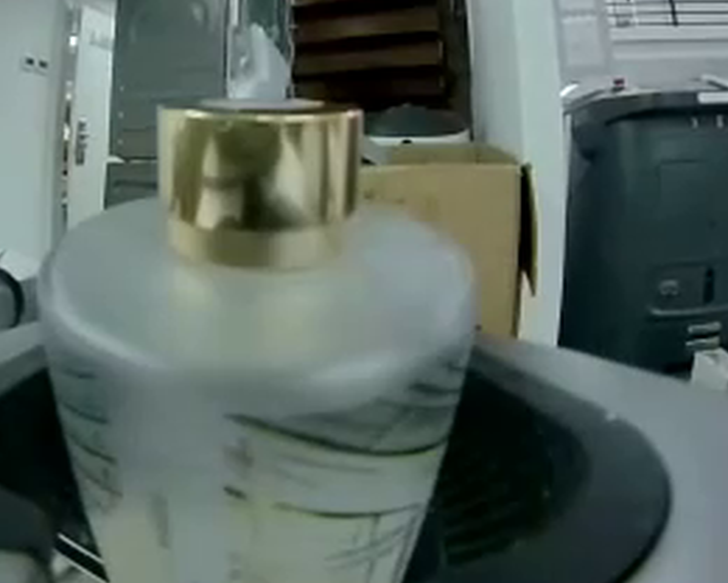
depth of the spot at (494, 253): 0.826 metres
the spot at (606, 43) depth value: 1.751 metres
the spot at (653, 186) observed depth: 0.993 metres
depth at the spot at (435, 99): 2.620 metres
